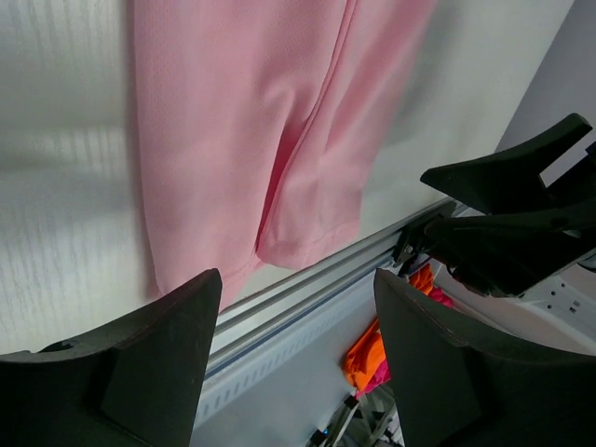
### what depth is point (93, 293) at
Tell me briefly.
Roughly 164 mm.

### Hey, which is nearer the camera, point (190, 392) or point (514, 35)? Tell me briefly.
Looks like point (190, 392).

### What's the camera depth reading for point (74, 281)? Tell me briefly.
Somewhere near 154 mm.

### Does point (426, 180) fall at a range of less than 600 mm from the camera?
Yes.

### Please tell me the depth of point (351, 171) as seen from the camera. Tell me briefly.
I'd say 285 mm.

### What's the distance to point (144, 109) from the camera position? Tell me briefly.
Looks like 136 mm.

